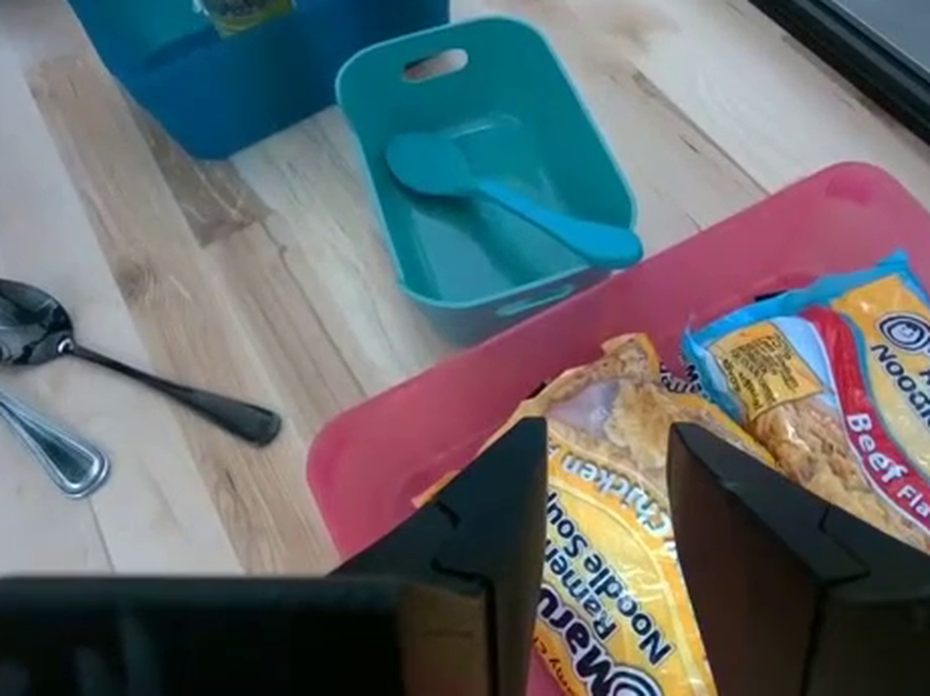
**Would a left-to-right scan of this photo reach the chicken ramen packet near [608, 473] before the beef ramen packet near [872, 406]?**
yes

**If a curtain were drawn across the photo starting from the left edge, would the chicken ramen packet near [608, 473] be hidden before the centre is?**
no

**To drag a cursor across this photo from the teal scoop near [507, 200] to the beef ramen packet near [872, 406], which way would you move the mouse, left or right?**
right

